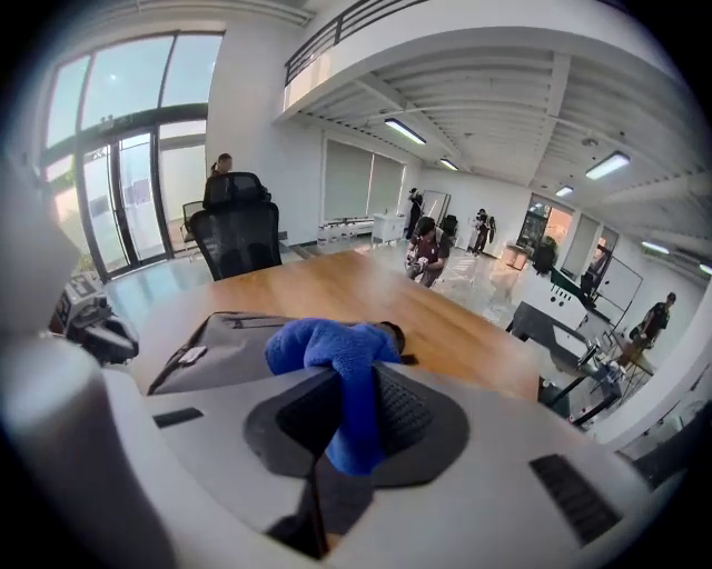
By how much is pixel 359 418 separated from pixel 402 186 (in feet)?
21.089

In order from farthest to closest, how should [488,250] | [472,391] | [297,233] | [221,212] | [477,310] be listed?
[488,250] > [297,233] > [477,310] > [221,212] > [472,391]

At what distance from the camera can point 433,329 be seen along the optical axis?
46.7cm

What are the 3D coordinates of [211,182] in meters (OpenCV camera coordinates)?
(-0.773, -0.516, 0.649)

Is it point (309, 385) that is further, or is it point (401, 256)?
point (401, 256)

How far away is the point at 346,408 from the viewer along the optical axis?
0.091 meters

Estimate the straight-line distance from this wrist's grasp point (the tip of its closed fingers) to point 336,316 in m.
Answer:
0.385

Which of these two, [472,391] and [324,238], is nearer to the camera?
[472,391]

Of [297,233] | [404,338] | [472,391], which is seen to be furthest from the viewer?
[297,233]

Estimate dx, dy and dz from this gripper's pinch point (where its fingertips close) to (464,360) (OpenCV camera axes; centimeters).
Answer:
(28.5, 15.8, 26.3)

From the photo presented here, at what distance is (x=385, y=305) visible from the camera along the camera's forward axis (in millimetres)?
553

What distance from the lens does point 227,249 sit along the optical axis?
816 millimetres

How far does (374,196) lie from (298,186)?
2.450m

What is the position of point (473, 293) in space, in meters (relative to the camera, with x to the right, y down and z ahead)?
(2.243, 0.275, 2.877)

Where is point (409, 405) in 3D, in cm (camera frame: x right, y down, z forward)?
(2.5, 5.9, 6.6)

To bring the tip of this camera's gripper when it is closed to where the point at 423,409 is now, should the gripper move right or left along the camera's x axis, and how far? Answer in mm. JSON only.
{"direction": "right", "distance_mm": 35}

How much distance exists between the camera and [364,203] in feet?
15.540

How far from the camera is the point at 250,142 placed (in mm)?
2260

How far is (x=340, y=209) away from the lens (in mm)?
4321

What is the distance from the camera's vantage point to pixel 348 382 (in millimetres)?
92

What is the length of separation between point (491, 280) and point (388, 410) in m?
4.644

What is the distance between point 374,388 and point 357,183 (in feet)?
16.478

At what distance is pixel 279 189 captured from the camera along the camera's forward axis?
3.069 meters

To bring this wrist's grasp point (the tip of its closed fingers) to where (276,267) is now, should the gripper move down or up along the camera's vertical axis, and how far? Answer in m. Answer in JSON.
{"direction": "up", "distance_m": 0.109}

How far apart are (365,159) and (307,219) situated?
238.8cm

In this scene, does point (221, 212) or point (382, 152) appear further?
point (382, 152)

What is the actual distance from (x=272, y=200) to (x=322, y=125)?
6.729 ft
